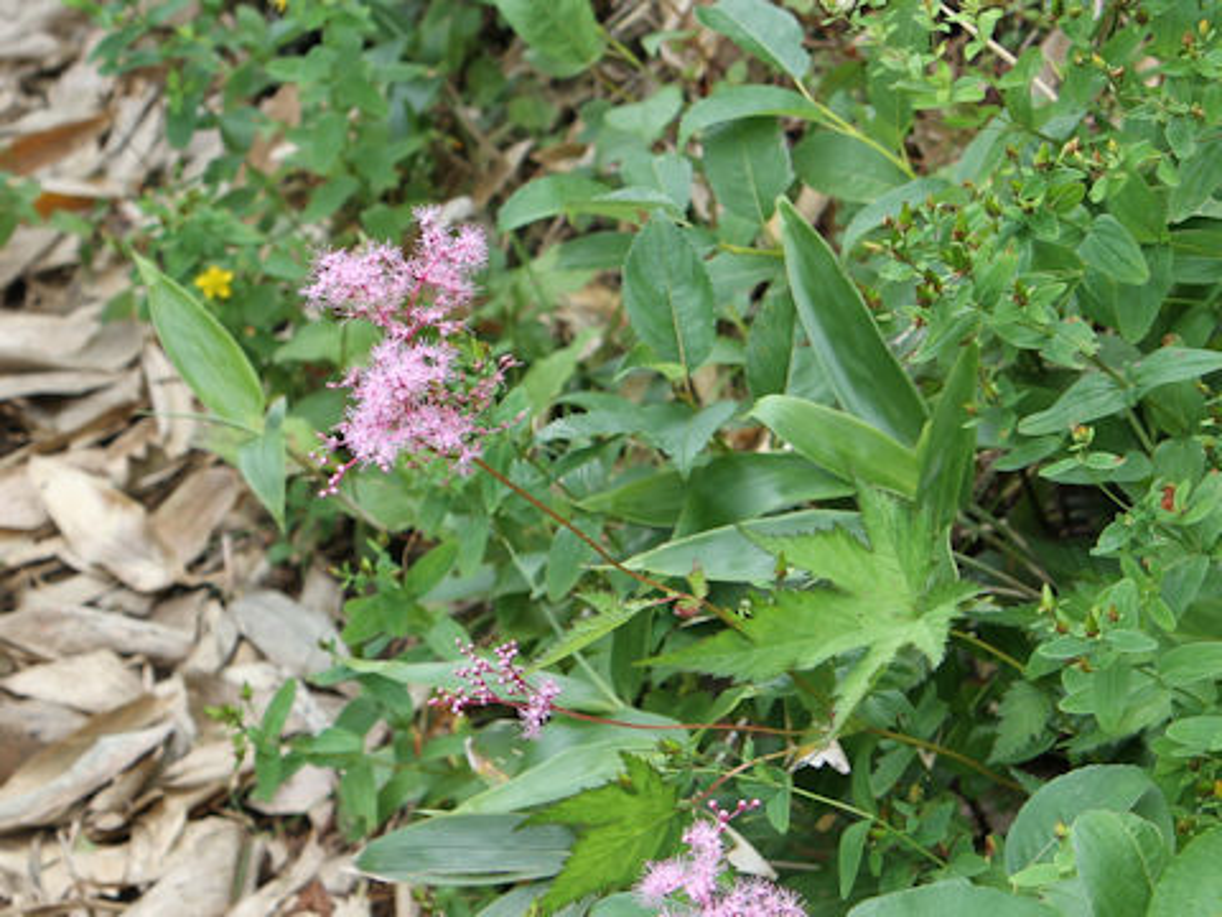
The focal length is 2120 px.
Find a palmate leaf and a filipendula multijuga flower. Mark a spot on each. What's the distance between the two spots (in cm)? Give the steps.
Palmate leaf: pixel (843, 604), depth ≈ 73.5 cm
Filipendula multijuga flower: pixel (408, 350), depth ≈ 78.1 cm
Offset across the image ≈ 18.0 cm
Depth offset = 78.1 − 73.5 = 4.6 cm
Straight-line distance = √(offset across the image² + depth offset²) = √(18.0² + 4.6²) = 18.6 cm
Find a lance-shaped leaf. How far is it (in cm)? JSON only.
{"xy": [846, 334], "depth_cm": 86.4}
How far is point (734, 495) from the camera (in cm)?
88.3
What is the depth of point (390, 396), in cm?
77.2
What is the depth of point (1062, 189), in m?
0.757
